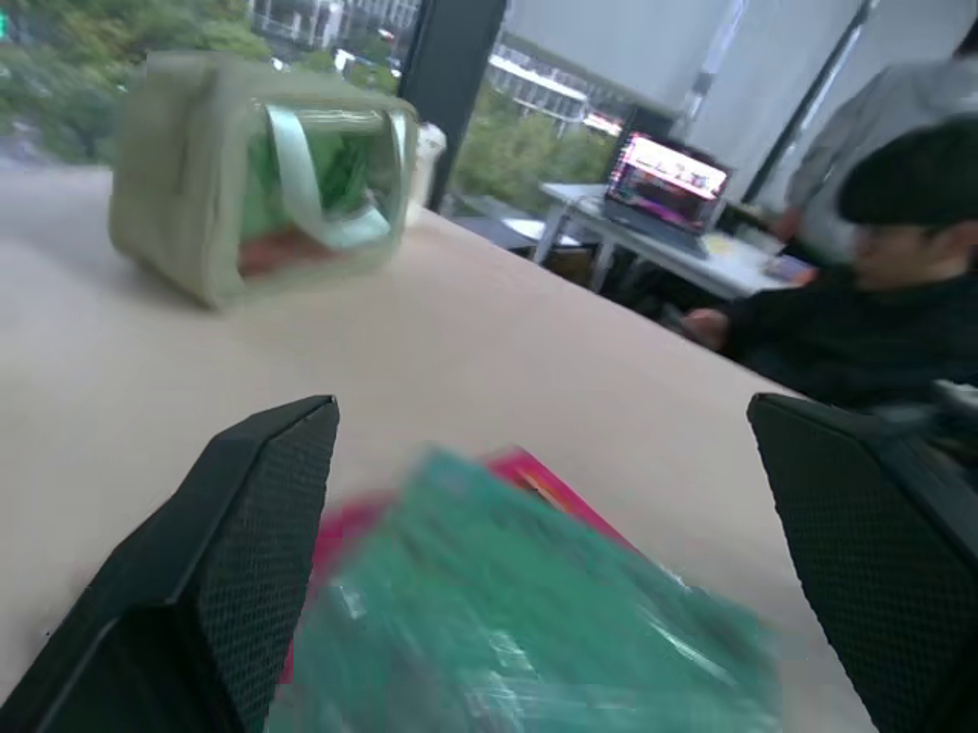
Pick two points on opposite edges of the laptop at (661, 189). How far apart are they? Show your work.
Actual size: about 27.6 cm
Edges: (612, 170), (719, 212)
Size in pixels = sqrt((719 - 612)^2 + (212 - 170)^2) = 115 px
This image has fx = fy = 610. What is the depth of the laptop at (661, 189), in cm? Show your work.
Distance from the camera = focal length * actual size / size in pixels = 610 * 27.6 / 115 = 146.4 cm
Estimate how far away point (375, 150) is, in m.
0.485
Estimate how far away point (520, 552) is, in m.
0.239
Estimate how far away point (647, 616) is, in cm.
23.8
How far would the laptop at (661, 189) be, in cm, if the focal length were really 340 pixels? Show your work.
Distance from the camera = focal length * actual size / size in pixels = 340 * 27.6 / 115 = 81.6 cm
